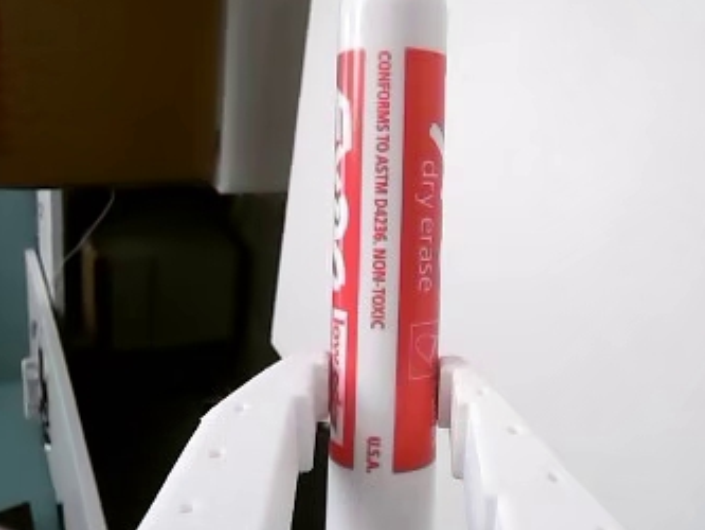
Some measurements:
How far into the scene is point <248, 62>, counting from the camera? -> about 759 mm
Tell me the distance from the viewpoint to point <386, 514>. -> about 152 mm
Point <422, 51> and point <543, 321>: which one is nearer to the camera? -> point <422, 51>
Tell me how far it is between point <684, 126> and point <422, 51>. -> about 142 mm
